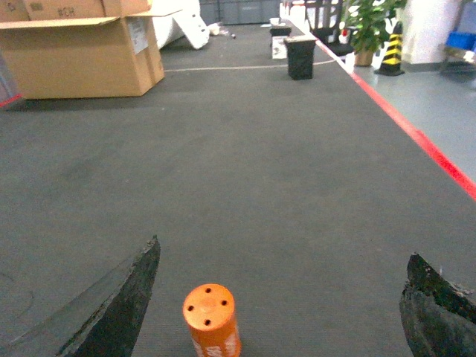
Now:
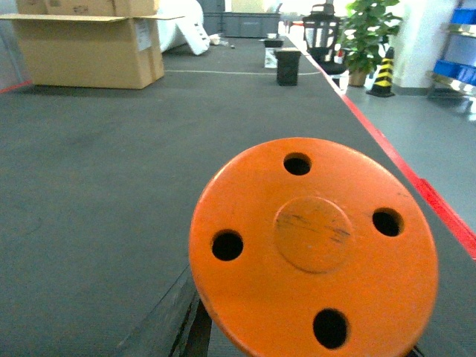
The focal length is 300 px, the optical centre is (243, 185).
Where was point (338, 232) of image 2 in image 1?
out of view
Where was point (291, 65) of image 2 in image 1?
[304, 56]
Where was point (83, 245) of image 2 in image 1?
hidden
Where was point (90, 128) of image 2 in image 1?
[87, 152]
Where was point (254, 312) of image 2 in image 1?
out of view
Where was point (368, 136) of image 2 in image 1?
[408, 139]
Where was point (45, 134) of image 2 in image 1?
[37, 164]
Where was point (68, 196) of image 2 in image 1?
[66, 254]
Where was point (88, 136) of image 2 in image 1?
[86, 163]
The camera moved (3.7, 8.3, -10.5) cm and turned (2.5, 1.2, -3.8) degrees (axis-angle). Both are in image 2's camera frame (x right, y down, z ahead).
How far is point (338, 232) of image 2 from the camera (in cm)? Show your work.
In image 1: out of view, so can't triangulate
Depth ~ 7.5 cm
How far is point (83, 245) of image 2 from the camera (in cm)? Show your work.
In image 1: hidden, so can't triangulate
Depth ~ 42.7 cm
